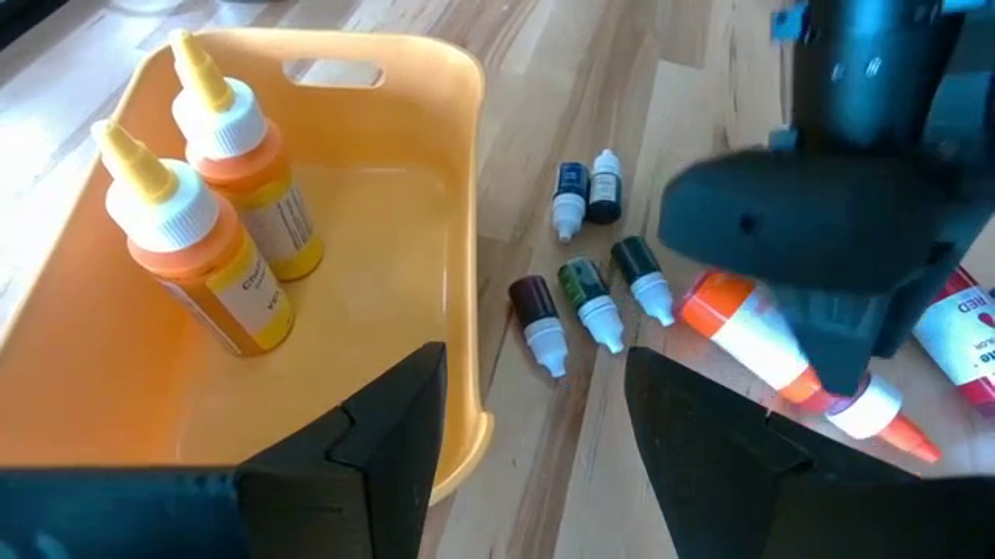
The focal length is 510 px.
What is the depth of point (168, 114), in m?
0.218
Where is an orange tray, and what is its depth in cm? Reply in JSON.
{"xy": [129, 395], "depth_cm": 19.0}
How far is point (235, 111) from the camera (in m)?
0.175
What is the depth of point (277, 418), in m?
0.215
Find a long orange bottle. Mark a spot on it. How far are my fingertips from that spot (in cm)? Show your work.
Where the fingertips would meet: pixel (547, 371), depth ≈ 11.0 cm
Long orange bottle: pixel (726, 309), depth ≈ 22.9 cm
Forward = object depth − fingertip depth = 22.9 − 11.0 = 11.9 cm
Right of the fingertips ≈ 9.3 cm
Down from the fingertips ≈ -0.7 cm
Distance = √(forward² + right² + down²) = √(11.9² + 9.3² + (-0.7)²) = 15.1 cm
